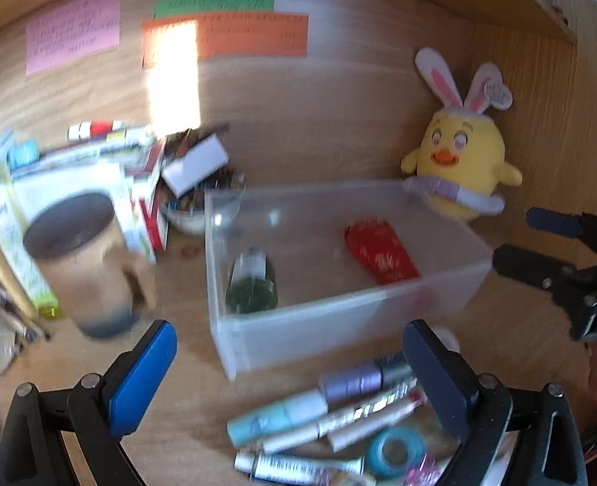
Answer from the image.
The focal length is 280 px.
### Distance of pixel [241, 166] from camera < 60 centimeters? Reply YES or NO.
YES

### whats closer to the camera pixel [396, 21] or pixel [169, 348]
pixel [169, 348]

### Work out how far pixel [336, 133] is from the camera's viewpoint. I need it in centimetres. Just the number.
38.9

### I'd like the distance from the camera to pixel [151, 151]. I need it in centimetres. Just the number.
25.6

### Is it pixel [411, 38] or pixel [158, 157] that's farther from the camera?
pixel [411, 38]

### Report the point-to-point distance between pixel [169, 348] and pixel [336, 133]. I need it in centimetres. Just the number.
37.5

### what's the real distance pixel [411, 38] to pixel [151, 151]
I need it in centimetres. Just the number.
40.5

